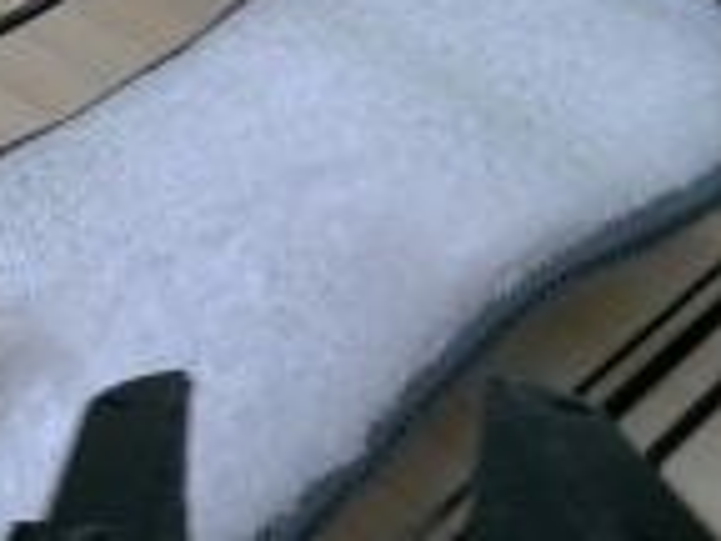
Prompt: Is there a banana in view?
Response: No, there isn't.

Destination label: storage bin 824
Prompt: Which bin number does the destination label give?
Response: Bin 824

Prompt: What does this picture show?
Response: A close-up of a white, fuzzy piece of material with a dark stitched edge, lying on a light wood-look surface with black stripes, with two dark gripper fingers at the bottom.

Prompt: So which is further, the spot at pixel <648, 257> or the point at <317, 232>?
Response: spot at pixel <648, 257>

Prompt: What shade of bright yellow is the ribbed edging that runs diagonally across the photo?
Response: The edging is dark blue-grey, not yellow.

